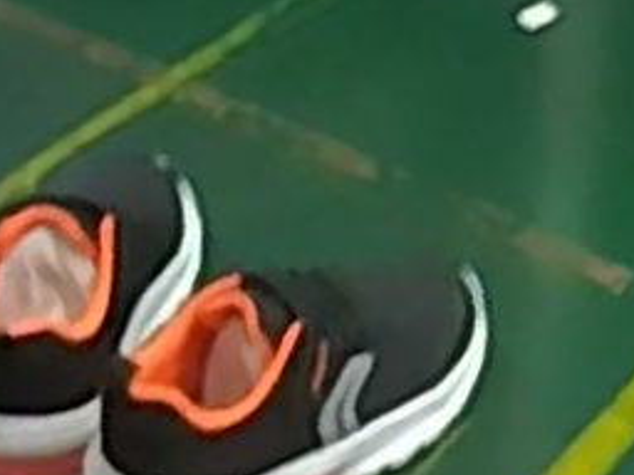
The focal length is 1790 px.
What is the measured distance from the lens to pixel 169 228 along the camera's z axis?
902mm

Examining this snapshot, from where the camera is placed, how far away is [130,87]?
1.07 m

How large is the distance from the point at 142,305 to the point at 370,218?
163mm

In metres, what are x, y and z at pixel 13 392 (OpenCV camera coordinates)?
(-0.130, 0.067, 0.788)

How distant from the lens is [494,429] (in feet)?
2.93

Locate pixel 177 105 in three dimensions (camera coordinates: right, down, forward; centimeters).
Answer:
(-8.1, -7.7, 106.4)

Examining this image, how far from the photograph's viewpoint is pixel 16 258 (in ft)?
2.66

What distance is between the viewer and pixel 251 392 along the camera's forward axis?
29.59 inches

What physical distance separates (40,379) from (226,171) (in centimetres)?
25.9

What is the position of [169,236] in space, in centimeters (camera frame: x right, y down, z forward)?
(-7.2, 0.0, 89.7)

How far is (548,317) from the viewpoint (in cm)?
92.5

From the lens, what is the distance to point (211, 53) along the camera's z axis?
43.44 inches

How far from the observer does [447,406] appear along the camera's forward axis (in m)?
0.83

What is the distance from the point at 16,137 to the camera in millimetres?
1062
